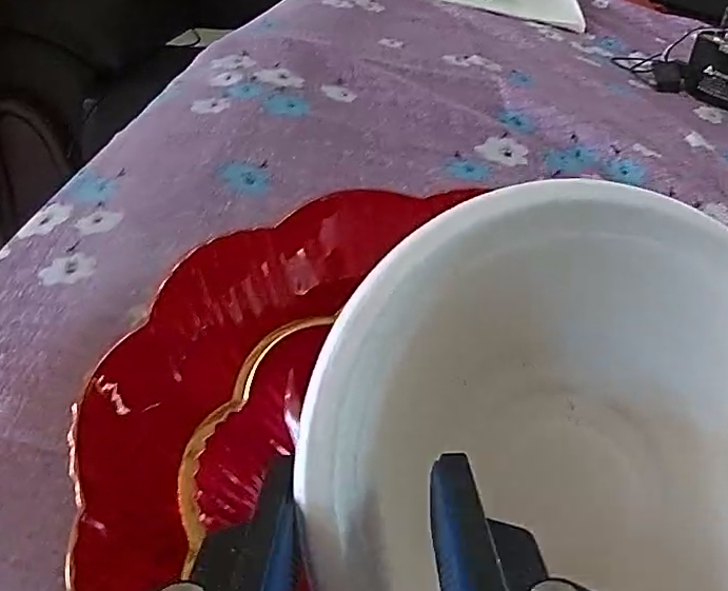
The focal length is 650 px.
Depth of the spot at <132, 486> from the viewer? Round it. It's 12 centimeters away.
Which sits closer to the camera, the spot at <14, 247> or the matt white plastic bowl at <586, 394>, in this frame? The matt white plastic bowl at <586, 394> is the nearer one.
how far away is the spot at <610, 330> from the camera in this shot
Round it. About 15 centimeters.
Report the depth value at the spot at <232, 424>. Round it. 15 centimeters or so.
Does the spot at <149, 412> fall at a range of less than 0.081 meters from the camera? no
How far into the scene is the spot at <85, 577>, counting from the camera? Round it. I'd say 10 centimeters.
